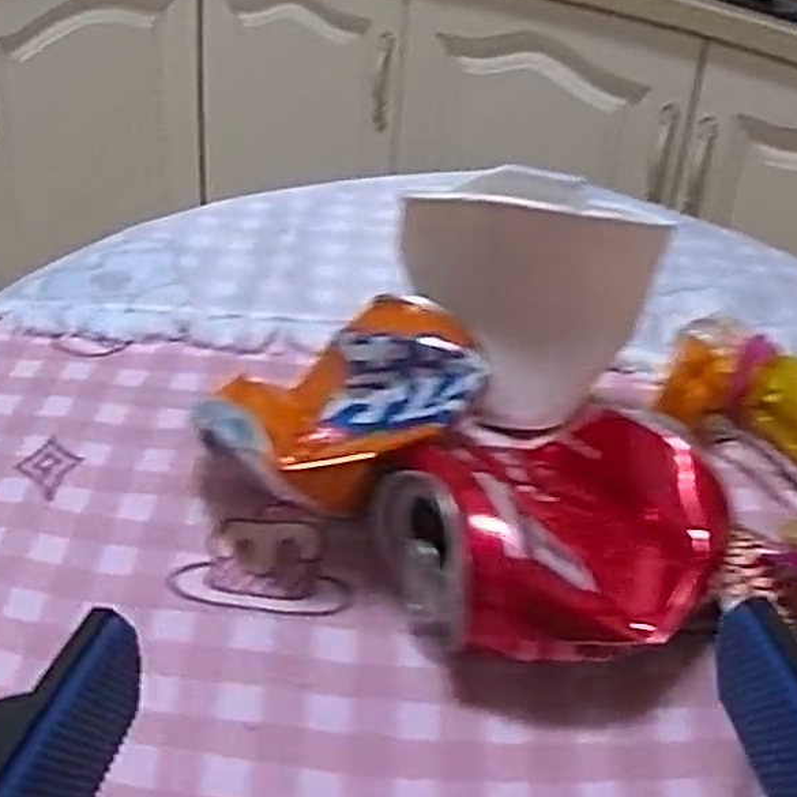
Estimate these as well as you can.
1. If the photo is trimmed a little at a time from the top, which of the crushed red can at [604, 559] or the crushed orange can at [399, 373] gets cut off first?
The crushed orange can
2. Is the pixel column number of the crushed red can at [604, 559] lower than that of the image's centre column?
No
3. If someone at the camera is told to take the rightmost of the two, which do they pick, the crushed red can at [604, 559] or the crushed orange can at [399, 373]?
The crushed red can
